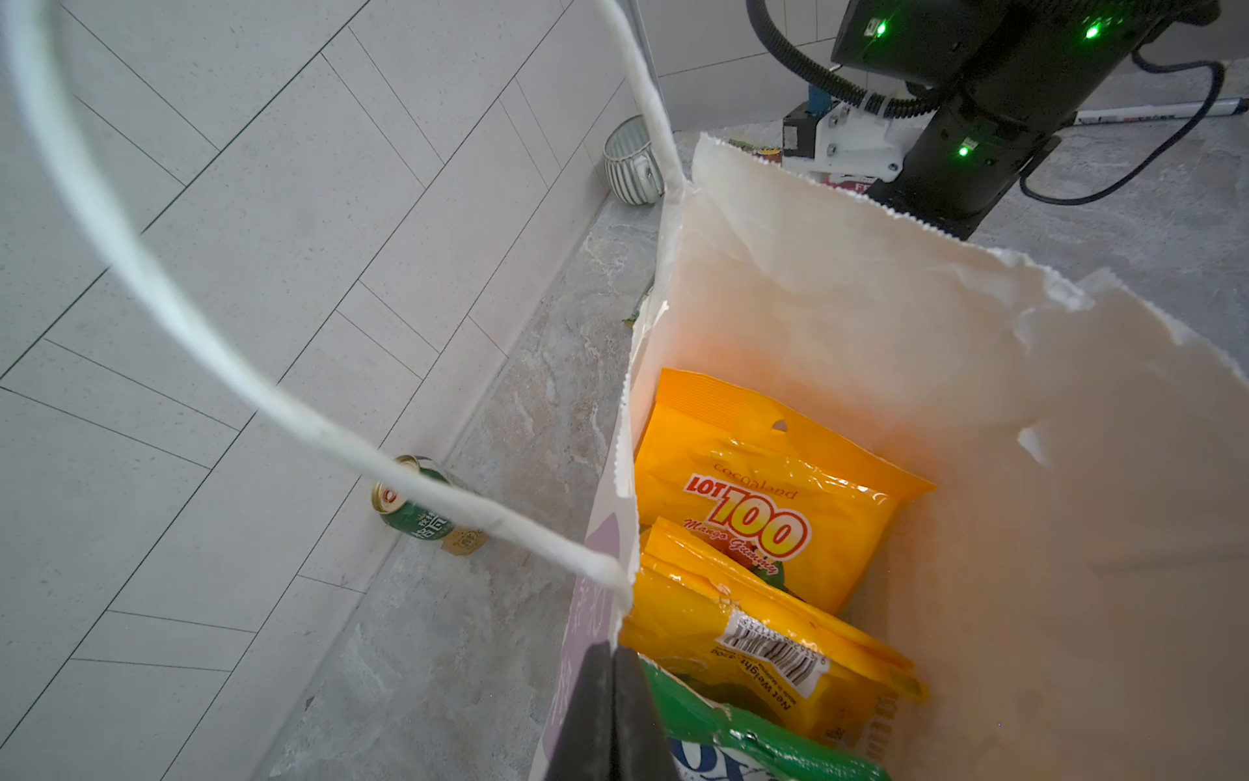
Quick question, how long is the grey striped mug at pixel <631, 164>, in cm? A rough figure will do. Answer in JSON.
=> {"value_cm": 13}
Can I get the width of the grey striped mug at pixel <631, 164>, in cm? A rough figure will do. Answer in JSON.
=> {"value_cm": 7}
distance camera the grey striped mug at pixel <631, 164>
I need it in cm. A rough figure will do. Answer in JSON.
=> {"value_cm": 60}
